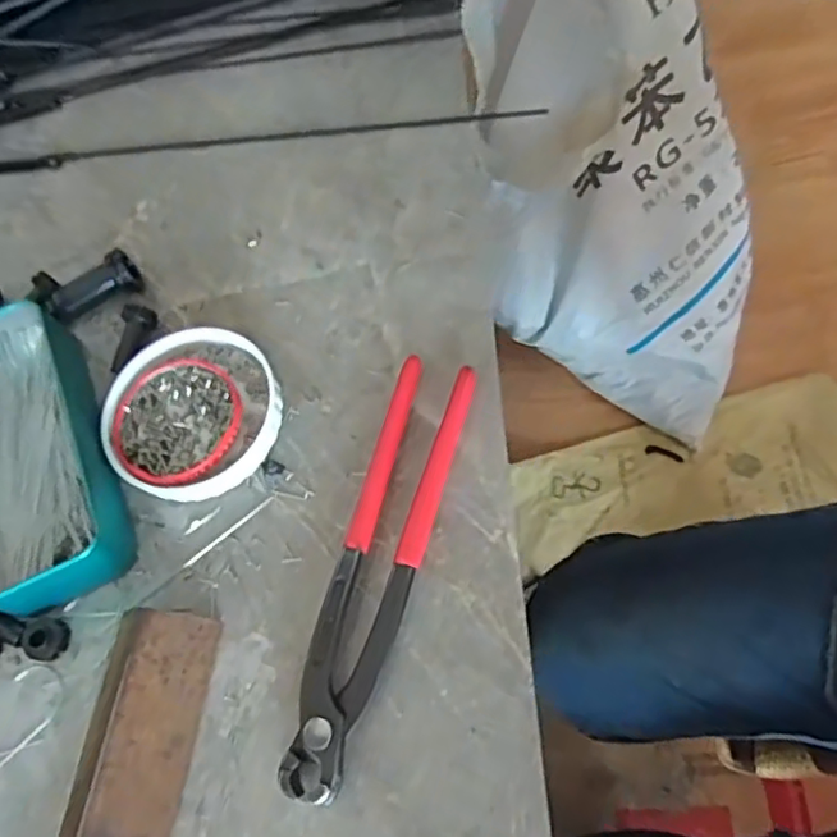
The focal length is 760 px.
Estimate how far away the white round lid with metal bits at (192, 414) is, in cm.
38.4
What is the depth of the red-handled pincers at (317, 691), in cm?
34.6
